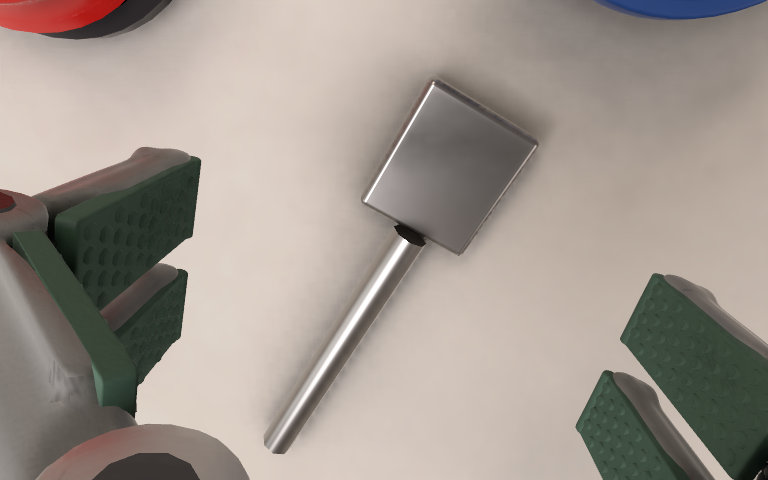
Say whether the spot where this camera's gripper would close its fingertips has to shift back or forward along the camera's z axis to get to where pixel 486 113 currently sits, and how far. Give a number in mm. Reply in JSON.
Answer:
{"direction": "forward", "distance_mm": 64}

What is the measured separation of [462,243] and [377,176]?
0.047 m

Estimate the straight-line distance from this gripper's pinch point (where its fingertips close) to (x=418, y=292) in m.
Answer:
0.111

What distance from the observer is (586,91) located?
0.661ft

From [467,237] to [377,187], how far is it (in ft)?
0.146

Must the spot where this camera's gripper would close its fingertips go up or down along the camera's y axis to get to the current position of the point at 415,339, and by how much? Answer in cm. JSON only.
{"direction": "down", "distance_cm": 3.3}

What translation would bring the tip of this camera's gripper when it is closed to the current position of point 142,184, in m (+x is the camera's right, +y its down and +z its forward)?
(-0.051, -0.027, -0.036)

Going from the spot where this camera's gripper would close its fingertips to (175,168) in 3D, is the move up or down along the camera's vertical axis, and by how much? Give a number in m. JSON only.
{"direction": "up", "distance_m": 0.032}

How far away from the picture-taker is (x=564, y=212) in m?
0.221

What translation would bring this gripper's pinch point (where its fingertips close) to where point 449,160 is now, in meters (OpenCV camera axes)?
(0.021, -0.049, 0.072)

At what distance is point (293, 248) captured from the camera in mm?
231

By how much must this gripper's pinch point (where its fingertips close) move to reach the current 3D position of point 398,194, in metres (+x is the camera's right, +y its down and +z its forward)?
(0.000, -0.036, 0.079)

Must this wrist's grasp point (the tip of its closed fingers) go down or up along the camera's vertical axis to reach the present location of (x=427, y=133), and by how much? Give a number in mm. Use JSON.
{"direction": "up", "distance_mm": 59}

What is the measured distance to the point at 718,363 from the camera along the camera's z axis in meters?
0.096

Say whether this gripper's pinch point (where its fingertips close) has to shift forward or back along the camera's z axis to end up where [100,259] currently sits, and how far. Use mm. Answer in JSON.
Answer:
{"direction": "back", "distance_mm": 47}

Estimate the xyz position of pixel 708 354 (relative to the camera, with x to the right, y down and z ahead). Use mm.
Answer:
(65, 23, 99)

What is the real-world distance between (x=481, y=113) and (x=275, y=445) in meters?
0.192

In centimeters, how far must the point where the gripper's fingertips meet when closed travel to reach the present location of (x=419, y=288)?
11.0

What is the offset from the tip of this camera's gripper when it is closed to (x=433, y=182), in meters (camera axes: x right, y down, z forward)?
(0.015, -0.041, 0.076)

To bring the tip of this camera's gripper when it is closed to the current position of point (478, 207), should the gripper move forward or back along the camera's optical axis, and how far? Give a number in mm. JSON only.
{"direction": "forward", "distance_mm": 79}
